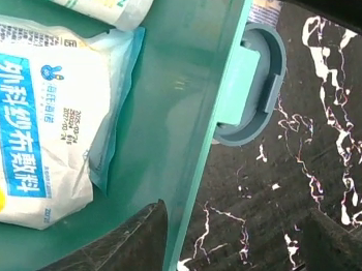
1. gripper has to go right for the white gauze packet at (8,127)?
no
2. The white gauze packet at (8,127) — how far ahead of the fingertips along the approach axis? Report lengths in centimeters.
About 4.4 cm.
